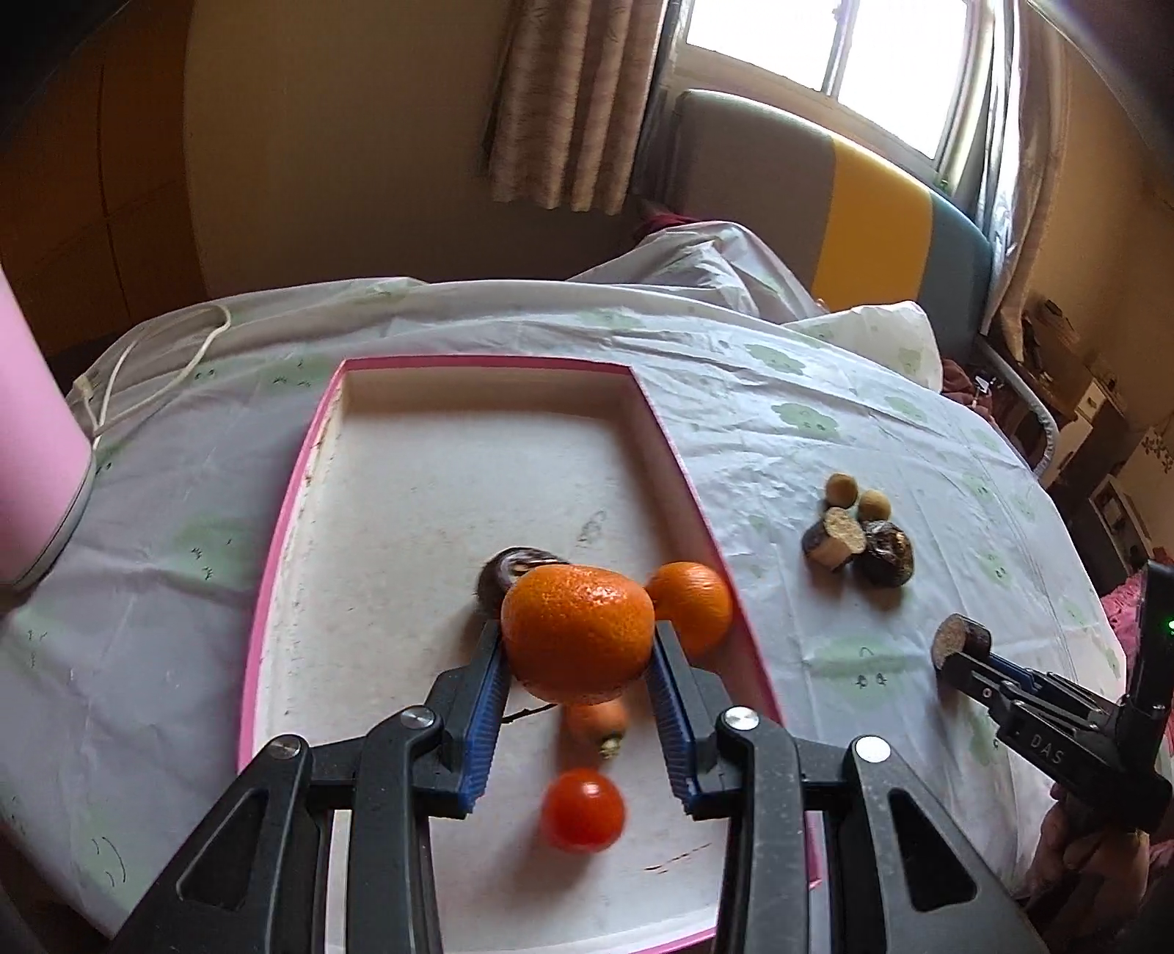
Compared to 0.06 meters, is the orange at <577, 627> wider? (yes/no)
No

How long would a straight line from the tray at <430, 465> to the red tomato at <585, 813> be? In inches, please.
Approx. 7.3 inches

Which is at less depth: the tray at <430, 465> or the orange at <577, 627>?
The orange

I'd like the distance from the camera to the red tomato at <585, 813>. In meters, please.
Approx. 0.117 meters

